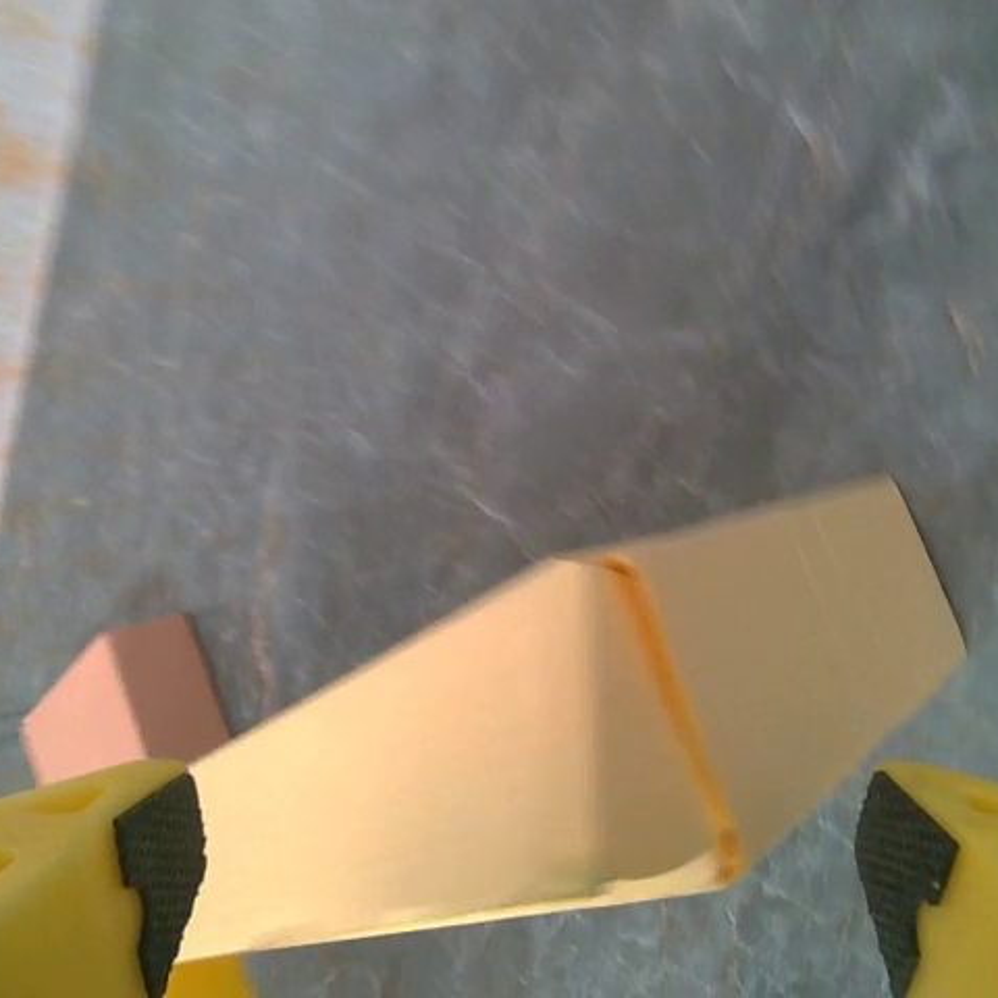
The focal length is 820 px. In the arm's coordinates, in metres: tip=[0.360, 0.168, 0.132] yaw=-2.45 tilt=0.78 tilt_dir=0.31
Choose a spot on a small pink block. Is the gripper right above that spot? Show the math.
Small pink block: at (136, 697)
Where the gripper would land: (545, 788)
Offset right in the image: about -0.298 m
Offset up in the image: about -0.104 m (as if seen from straight overhead; perspective puts the point's pixel above the landing spot)
Image right, in the arm's axes = (cos(yaw), sin(yaw)) = (cos(-2.45), sin(-2.45)) = (-0.770, -0.638)
Image up, in the arm's axes = (-sin(yaw), cos(yaw)) = (0.638, -0.770)
Move = offset right * image right + offset up * image up = -0.298 * (-0.770, -0.638) + (-0.104) * (0.638, -0.770) = (0.163, 0.270) m
Goal = tip + move = (0.360, 0.168) + (0.163, 0.270) = (0.523, 0.438) m
Distance to move = sqrt(0.163^2 + 0.270^2) = 0.315 m
Lined up (within 0.02 m)? 0.315 >= 0.02, so no
